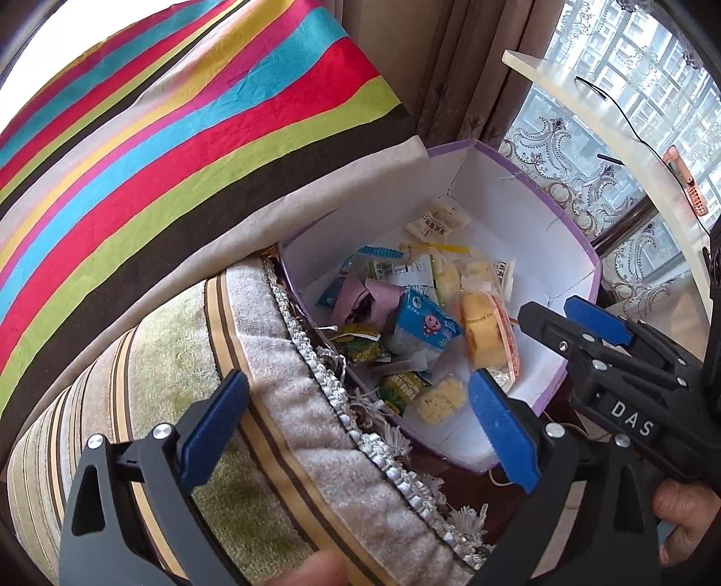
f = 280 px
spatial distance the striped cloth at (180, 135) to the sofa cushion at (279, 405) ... 12.0 inches
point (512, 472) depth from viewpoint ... 2.5 inches
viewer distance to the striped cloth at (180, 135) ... 8.8 inches
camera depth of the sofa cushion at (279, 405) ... 4.2 inches
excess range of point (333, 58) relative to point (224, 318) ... 3.3 inches
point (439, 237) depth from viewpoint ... 14.3 inches
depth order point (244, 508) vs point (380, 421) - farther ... point (380, 421)
